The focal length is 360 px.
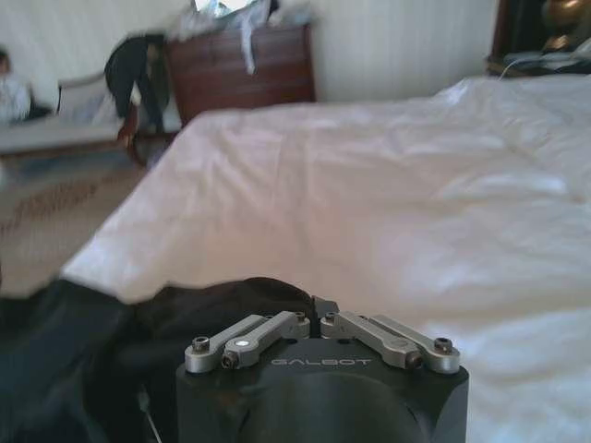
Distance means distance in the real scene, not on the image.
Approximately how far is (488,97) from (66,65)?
11.661ft

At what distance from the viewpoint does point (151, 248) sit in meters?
0.708

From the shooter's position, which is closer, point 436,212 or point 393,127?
point 436,212

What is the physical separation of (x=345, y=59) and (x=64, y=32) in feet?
8.158

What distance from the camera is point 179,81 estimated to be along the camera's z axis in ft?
9.519

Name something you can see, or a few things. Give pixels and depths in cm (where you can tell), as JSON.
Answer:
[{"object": "black coat", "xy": [111, 352]}, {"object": "white bed", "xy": [387, 185], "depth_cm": 84.8}]

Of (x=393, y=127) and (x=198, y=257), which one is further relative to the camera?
(x=393, y=127)

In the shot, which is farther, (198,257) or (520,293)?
(198,257)

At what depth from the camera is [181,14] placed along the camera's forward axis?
107.14 inches

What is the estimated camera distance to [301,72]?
9.265 ft

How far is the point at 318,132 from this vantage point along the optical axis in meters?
1.255

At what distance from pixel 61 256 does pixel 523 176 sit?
213.1cm

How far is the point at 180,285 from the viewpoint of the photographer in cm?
58.1

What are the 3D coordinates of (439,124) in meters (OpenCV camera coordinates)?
(0.492, -0.335, 1.201)

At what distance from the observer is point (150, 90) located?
2608 millimetres

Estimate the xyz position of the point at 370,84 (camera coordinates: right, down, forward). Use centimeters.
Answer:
(73.0, -128.9, 331.7)

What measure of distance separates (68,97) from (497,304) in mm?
3863

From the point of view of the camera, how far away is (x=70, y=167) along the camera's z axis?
316.9cm
